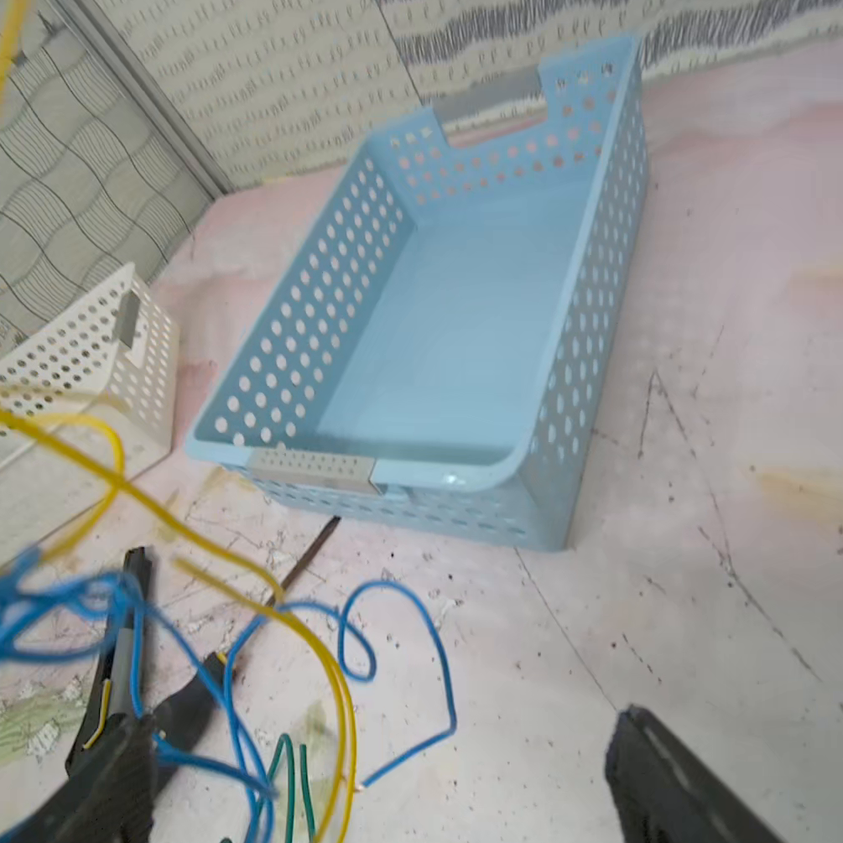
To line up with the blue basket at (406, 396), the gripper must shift right.
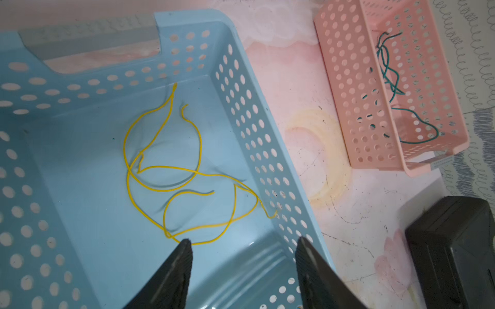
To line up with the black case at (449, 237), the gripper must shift right.
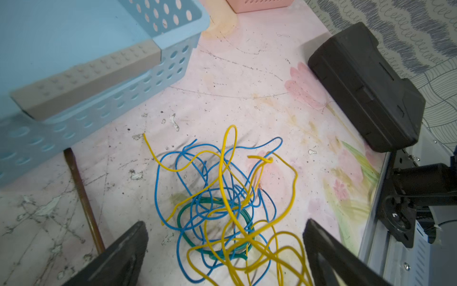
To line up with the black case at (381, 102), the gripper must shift right.
